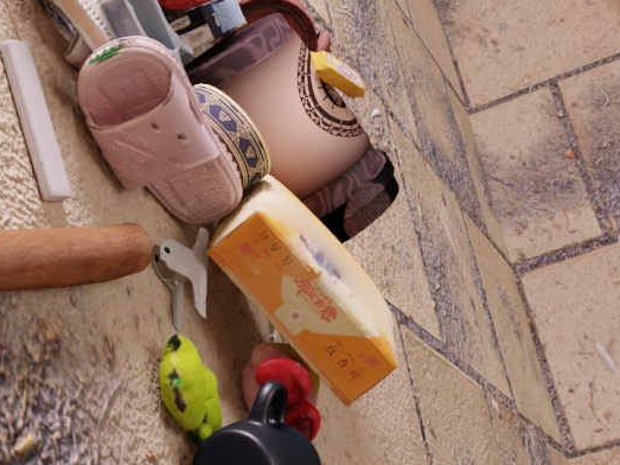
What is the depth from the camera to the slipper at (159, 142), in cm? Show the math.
Opposite edges: (108, 42), (205, 225)
Actual size parallel to the image plane ≈ 18.0 cm
Apparent size = √((205 - 108)² + (225 - 42)²) = 207 px
Focal length ≈ 1090 px
Distance from the camera = focal length × actual size / apparent size = 1090 × 18.0 / 207 = 94.8 cm
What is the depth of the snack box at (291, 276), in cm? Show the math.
Opposite edges: (239, 206), (389, 374)
Actual size parallel to the image plane ≈ 21.5 cm
Apparent size = √((389 - 239)² + (374 - 206)²) = 225 px
Distance from the camera = focal length × actual size / apparent size = 1090 × 21.5 / 225 = 104.2 cm
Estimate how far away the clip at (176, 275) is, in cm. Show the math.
Opposite edges: (180, 242), (180, 332)
Actual size parallel to the image plane ≈ 8.0 cm
Apparent size = 332 - 242 = 90 px
Distance from the camera = focal length × actual size / apparent size = 1090 × 8.0 / 90 = 96.9 cm
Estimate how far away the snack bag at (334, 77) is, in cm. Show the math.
Opposite edges: (310, 56), (365, 93)
Actual size parallel to the image plane ≈ 6.9 cm
Apparent size = √((365 - 310)² + (93 - 56)²) = 66 px
Distance from the camera = focal length × actual size / apparent size = 1090 × 6.9 / 66 = 114.0 cm
